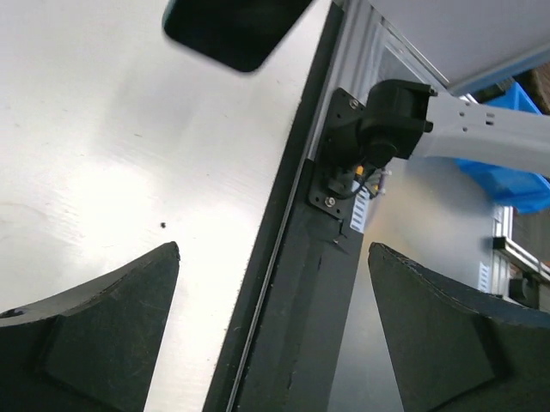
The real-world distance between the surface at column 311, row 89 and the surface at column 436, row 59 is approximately 0.33 m.
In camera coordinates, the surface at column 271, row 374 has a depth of 0.39 m.
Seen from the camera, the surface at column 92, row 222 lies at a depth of 0.31 m.
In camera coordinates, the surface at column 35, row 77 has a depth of 0.30 m.
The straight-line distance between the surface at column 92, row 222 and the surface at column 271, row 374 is 0.26 m.
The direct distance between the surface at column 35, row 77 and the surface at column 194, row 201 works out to 0.18 m.
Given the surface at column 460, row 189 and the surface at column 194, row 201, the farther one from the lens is the surface at column 460, row 189.
